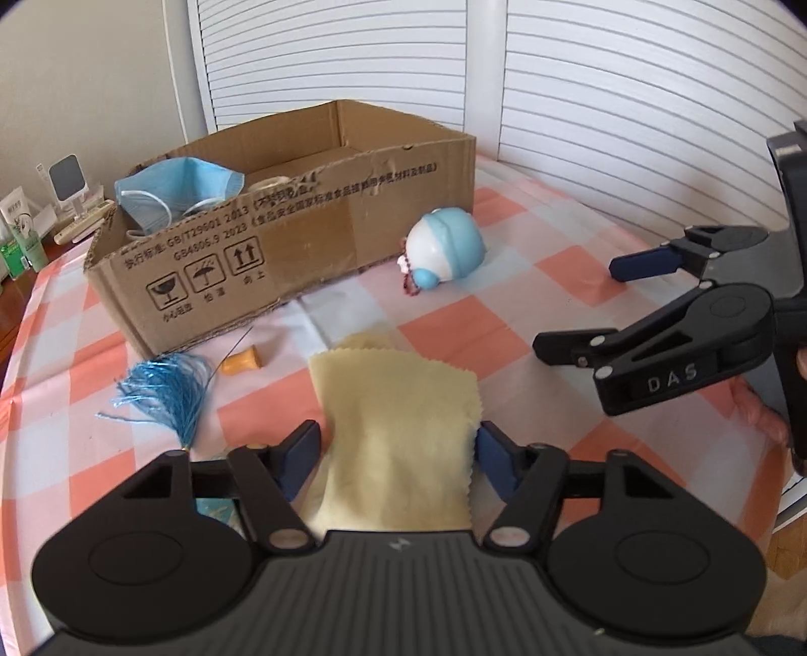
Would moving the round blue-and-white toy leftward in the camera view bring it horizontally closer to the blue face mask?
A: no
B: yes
B: yes
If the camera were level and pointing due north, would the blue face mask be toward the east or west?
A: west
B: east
A: west
